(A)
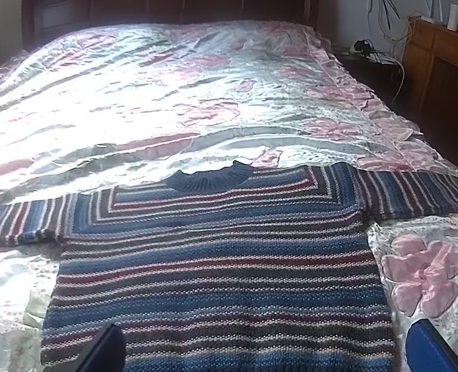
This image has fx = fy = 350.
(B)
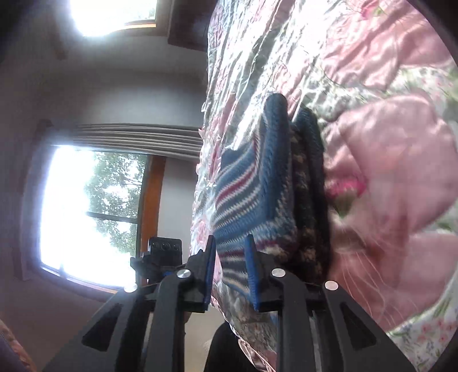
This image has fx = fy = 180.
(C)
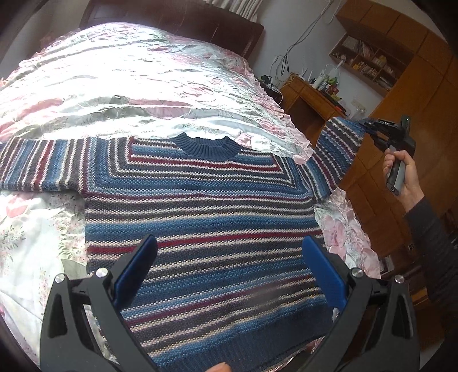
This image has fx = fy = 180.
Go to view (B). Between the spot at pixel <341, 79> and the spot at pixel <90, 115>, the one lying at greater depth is the spot at pixel <90, 115>.
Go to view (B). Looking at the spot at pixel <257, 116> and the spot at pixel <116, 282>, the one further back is the spot at pixel <116, 282>.
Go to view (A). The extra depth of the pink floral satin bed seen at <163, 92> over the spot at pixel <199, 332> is 768 millimetres.
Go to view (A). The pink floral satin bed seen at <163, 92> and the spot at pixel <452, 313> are 1083 millimetres apart.
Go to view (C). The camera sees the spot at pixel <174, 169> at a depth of 367 millimetres.
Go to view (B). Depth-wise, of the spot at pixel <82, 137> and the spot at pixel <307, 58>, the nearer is the spot at pixel <307, 58>.
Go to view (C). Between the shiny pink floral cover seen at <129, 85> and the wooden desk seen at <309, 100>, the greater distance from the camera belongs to the wooden desk.
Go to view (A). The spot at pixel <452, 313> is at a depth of 413 millimetres.
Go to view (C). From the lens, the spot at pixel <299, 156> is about 660 millimetres away.
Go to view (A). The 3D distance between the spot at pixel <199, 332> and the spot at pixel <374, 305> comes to 238 millimetres.
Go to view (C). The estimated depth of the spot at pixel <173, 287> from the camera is 212 millimetres.
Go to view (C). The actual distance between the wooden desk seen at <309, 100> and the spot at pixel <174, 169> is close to 1963 millimetres.
